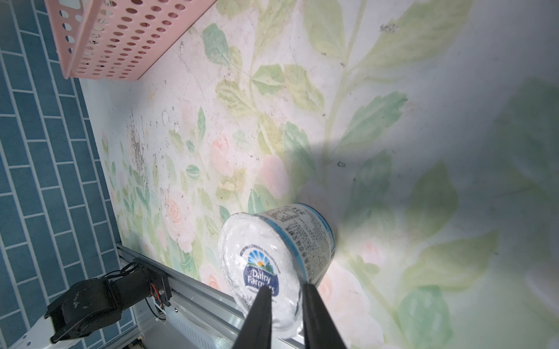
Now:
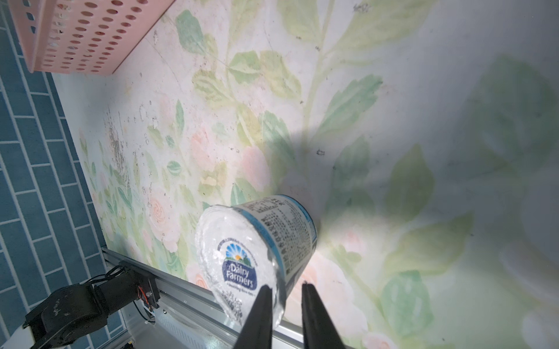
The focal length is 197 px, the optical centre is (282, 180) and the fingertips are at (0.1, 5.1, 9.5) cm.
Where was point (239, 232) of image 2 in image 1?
[263, 240]
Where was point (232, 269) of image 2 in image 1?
[254, 275]
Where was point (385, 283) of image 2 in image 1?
[403, 296]
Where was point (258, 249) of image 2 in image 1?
[282, 258]
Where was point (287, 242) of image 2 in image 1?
[309, 251]
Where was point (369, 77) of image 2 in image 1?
[394, 94]
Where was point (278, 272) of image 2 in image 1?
[301, 281]
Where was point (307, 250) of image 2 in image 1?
[327, 260]
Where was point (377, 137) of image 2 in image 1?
[400, 152]
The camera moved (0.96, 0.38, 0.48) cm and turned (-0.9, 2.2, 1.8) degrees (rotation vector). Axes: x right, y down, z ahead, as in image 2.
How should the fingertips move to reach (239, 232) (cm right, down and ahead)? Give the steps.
Match in image 1: (263, 240)
Lens distortion: small
Corrected for the turn = (263, 240) rotated by (0.9, -2.2, -1.8) degrees = (257, 238)
Shift in x = 257 - 239 = 18 px
Pixels from centre = 257 - 282 = -25 px
Depth = (focal length × move right - pixels from centre × move ahead) / shift = (197 × 0.96 - (-25) × 0.48) / 18 = (189.12 - (-12)) / 18 = 201.12 / 18 = 11.2 cm
Right of the camera ≈ -2.5 cm
Down from the camera ≈ 2.8 cm
From the fingertips = (right, down, depth) - fingertips = (-2.5, 2.8, 11.2) - (0.1, 5.1, 9.5) = (-2.6, -2.3, 1.7) cm
Between the fingers? no
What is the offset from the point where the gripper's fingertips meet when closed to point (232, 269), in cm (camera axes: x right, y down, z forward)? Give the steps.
Match in image 1: (254, 275)
Lens distortion: small
Corrected for the turn = (254, 275) rotated by (0.9, -2.2, -1.8) degrees = (249, 273)
Shift in x = 249 - 232 = 17 px
Pixels from centre = 249 - 282 = -33 px
Depth = (focal length × move right - pixels from centre × move ahead) / shift = (197 × 0.96 - (-33) × 0.48) / 17 = (189.12 - (-15.84)) / 17 = 204.96 / 17 = 12.1 cm
Right of the camera ≈ -3.1 cm
Down from the camera ≈ 5.1 cm
From the fingertips = (right, down, depth) - fingertips = (-3.1, 5.1, 12.1) - (0.1, 5.1, 9.5) = (-3.2, 0.0, 2.6) cm
Between the fingers? no
